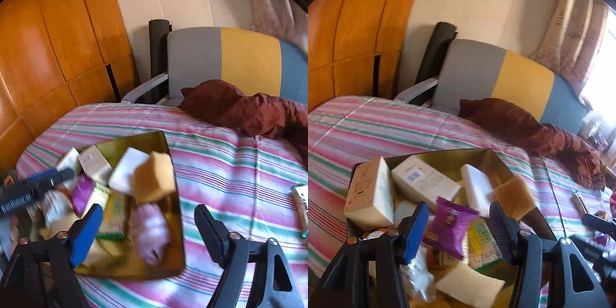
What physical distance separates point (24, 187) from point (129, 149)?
212 millimetres

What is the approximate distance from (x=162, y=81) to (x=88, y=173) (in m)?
0.858

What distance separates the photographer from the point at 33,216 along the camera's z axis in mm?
261

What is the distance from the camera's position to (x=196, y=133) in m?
0.362

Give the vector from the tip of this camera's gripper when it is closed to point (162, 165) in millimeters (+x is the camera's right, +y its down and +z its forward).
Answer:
(15, -32, 75)

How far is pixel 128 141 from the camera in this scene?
32.9 centimetres

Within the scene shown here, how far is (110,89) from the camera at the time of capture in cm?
113.0

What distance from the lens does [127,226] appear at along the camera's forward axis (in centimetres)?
20.6

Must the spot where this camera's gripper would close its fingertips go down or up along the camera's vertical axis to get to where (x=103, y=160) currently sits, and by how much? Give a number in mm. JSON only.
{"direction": "up", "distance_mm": 35}

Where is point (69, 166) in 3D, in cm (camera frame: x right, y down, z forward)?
(-18.7, 2.5, 28.7)

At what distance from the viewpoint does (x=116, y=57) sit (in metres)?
1.065

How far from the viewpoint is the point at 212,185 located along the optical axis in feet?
0.823

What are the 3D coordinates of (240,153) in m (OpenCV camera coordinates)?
(0.202, -0.005, 0.297)

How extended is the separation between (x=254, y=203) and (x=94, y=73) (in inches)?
48.12

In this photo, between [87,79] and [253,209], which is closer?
[253,209]

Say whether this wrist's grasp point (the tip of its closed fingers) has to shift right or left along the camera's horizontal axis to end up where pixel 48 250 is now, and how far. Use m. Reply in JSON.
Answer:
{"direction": "left", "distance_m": 0.055}

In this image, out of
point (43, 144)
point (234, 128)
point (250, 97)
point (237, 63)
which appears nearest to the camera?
point (250, 97)

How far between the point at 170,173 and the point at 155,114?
0.312m

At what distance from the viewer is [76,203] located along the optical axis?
0.197 m

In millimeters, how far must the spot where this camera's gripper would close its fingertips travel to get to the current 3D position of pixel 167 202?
85

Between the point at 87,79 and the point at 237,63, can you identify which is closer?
the point at 237,63

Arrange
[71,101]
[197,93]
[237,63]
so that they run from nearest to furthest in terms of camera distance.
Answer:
[197,93] → [237,63] → [71,101]

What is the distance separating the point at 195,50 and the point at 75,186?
3.168 ft

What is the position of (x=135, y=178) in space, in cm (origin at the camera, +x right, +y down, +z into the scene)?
(-2.8, 3.7, 21.7)

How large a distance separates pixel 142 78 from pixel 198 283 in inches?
61.79

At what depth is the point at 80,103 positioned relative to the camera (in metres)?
0.934

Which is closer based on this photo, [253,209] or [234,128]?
[253,209]
